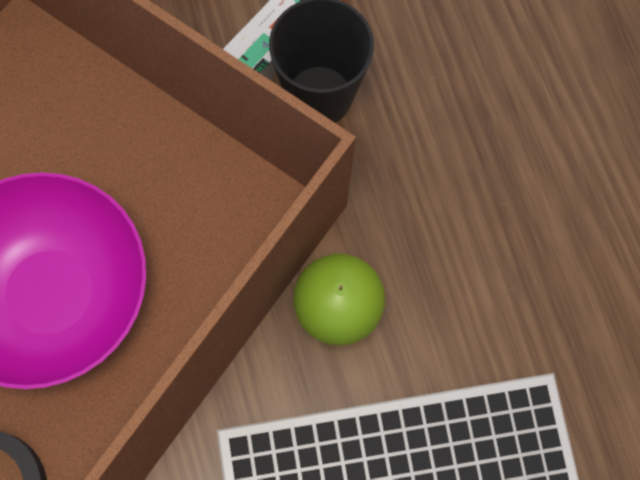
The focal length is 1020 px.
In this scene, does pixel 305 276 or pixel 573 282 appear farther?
pixel 573 282

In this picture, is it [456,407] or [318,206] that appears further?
[456,407]

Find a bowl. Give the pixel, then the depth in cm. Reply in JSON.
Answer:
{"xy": [63, 278], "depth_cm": 92.8}

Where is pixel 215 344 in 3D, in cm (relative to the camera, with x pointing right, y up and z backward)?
(-8.2, -8.2, -80.0)

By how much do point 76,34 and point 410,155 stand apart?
348mm

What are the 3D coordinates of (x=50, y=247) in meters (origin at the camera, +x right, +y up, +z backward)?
(-0.246, -0.007, -0.935)

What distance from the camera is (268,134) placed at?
89.8 cm

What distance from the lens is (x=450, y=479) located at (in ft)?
2.864

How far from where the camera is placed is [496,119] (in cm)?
98.7

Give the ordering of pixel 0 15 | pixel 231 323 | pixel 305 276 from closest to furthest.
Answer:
pixel 231 323
pixel 305 276
pixel 0 15

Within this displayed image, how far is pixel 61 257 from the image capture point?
933mm

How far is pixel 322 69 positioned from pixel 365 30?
105 mm

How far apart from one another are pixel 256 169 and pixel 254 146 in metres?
0.024

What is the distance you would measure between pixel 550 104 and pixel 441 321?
0.797 feet

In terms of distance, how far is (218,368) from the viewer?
0.876 metres

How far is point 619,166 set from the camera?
0.975m

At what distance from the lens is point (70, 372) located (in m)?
0.872

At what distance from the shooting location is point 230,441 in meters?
0.879
